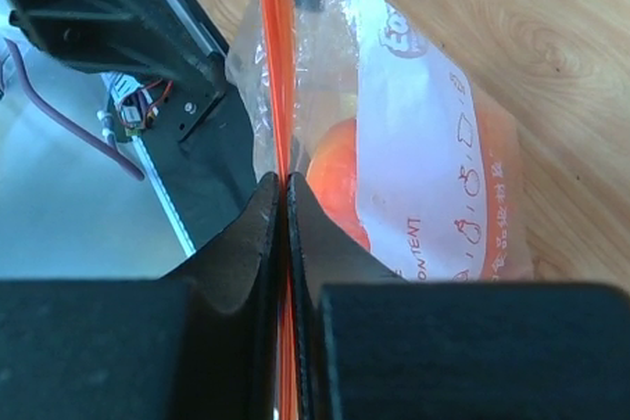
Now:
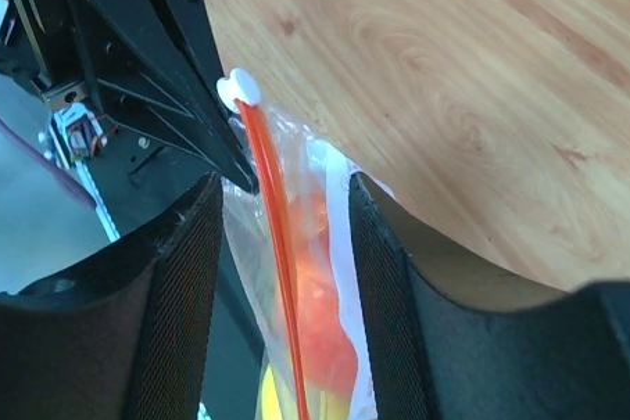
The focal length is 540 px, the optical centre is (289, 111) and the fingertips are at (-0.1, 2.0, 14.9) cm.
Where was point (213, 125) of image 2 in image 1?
[153, 19]
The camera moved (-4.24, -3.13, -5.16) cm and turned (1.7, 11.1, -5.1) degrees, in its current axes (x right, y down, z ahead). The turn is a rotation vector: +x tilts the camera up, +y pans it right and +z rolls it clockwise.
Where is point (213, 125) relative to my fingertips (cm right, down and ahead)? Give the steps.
In image 1: (153, 19)
Lens distortion: small
Without the rotation = (153, 19) rotated by (-1.7, -11.1, 5.1) degrees = (45, 12)
Disparity in x = 45 − 213 = -168 px
Pixels from centre = 45 − 289 = -244 px
Depth = (focal length × move right − pixels from centre × move ahead) / disparity = (540 × (-4.24) − (-244) × (-5.16)) / (-168) = (-2289.6 − 1259.04) / (-168) = -3548.64 / (-168) = 21.1 cm
Right of the camera = (x − centre x) × depth / focal length = (213 − 289) × 21.1 / 540 = -3.0 cm
Down from the camera = (y − centre y) × depth / focal length = (125 − 111) × 21.1 / 540 = 0.5 cm
From the fingertips = (right, down, depth) − fingertips = (-3.0, 0.5, 21.1) − (-0.1, 2.0, 14.9) = (-2.9, -1.5, 6.2) cm
Between the fingers? no
